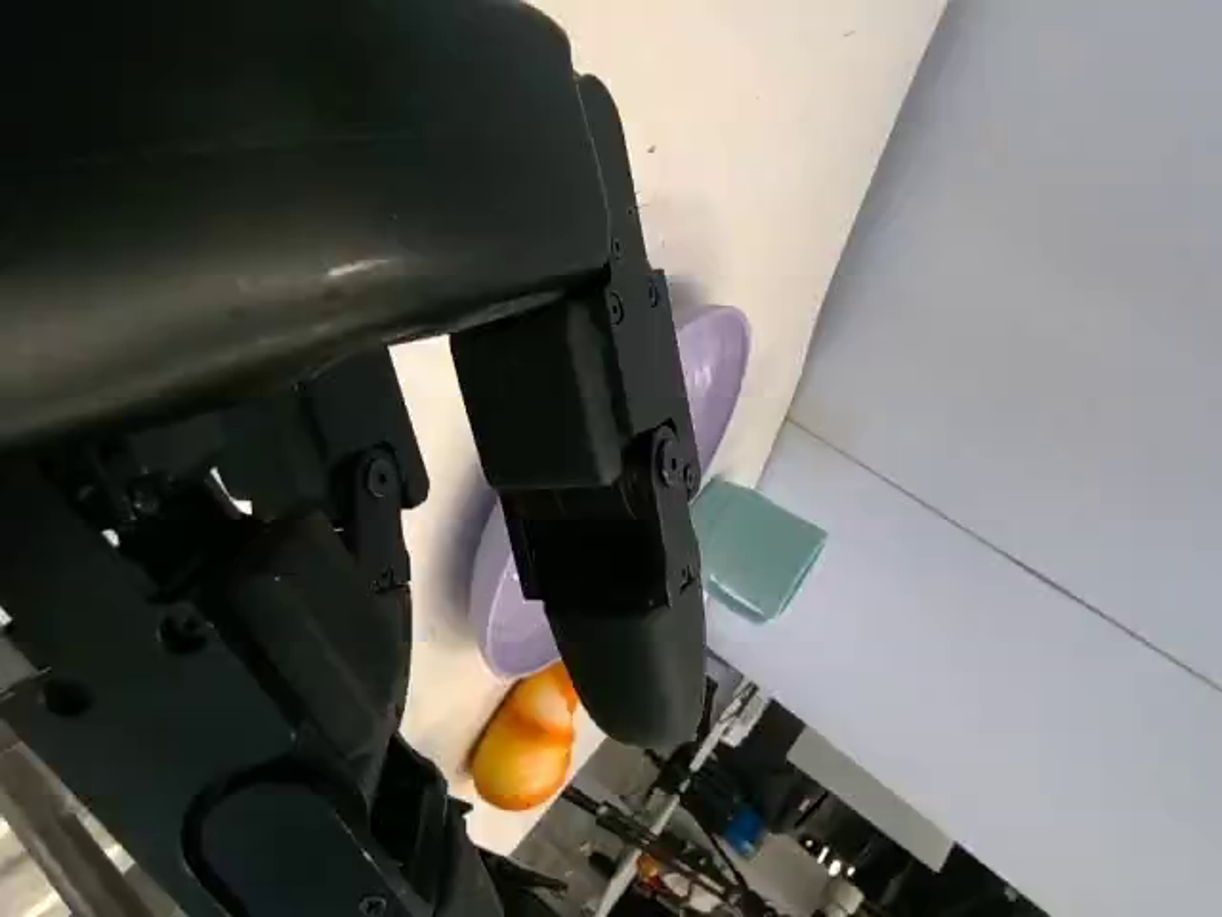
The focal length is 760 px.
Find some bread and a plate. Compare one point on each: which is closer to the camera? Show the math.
Bread: at (529, 738), depth ≈ 44.2 cm
Plate: at (711, 373), depth ≈ 39.4 cm
Comparison: 39.4 < 44.2
Closer: plate
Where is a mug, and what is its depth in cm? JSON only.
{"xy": [760, 551], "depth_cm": 55.4}
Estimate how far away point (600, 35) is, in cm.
20.9
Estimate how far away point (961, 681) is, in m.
0.704
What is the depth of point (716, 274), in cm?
37.8
